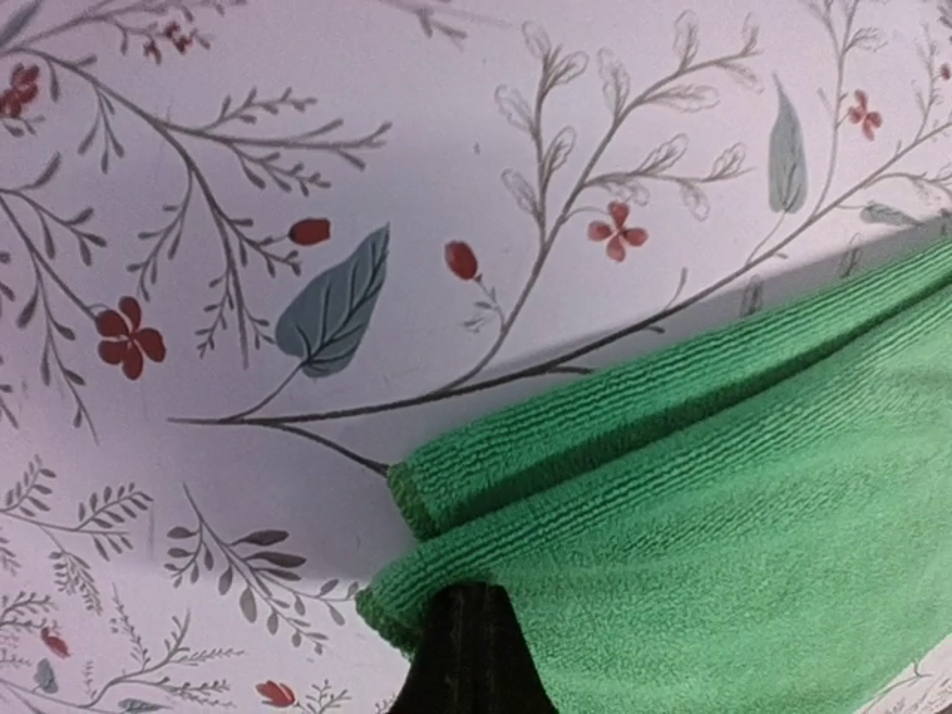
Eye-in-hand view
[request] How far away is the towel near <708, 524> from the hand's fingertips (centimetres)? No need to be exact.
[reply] About 5 cm.
